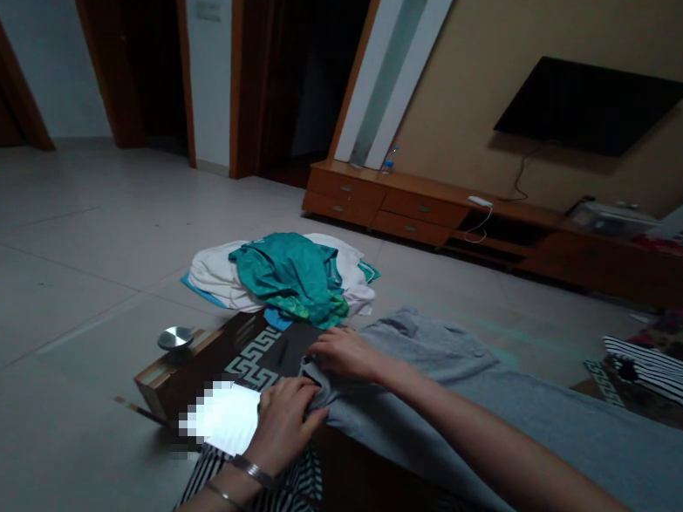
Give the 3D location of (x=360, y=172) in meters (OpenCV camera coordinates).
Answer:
(0.140, -0.814, 2.049)

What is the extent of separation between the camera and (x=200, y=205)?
6.336 feet

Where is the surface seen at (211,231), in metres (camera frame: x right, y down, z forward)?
(-0.806, -0.198, 1.668)

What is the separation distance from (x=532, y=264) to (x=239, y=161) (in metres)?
2.541

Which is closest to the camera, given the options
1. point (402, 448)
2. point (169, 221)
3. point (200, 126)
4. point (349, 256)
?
point (402, 448)

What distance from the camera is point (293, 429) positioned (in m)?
0.304

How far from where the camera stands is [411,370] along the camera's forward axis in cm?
34.5

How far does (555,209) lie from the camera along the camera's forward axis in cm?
185.3

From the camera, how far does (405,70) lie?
1642 millimetres

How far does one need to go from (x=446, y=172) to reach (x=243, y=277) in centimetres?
187.7

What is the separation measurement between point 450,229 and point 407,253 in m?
0.335

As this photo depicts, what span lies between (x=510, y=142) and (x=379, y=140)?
0.819 m

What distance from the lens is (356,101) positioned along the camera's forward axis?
179.2 cm

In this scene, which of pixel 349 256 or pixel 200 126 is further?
pixel 200 126

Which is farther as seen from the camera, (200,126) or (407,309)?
(200,126)

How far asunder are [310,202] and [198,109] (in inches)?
55.79

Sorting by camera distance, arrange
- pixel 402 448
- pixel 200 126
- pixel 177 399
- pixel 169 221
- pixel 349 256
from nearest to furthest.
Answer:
pixel 402 448, pixel 177 399, pixel 349 256, pixel 169 221, pixel 200 126

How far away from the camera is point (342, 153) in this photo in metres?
2.021

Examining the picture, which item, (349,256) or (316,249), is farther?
(349,256)

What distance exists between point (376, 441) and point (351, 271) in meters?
0.414

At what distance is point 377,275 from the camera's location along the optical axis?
0.752 m

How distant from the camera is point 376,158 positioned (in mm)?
1962

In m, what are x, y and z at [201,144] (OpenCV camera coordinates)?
(-1.228, -1.285, 2.376)
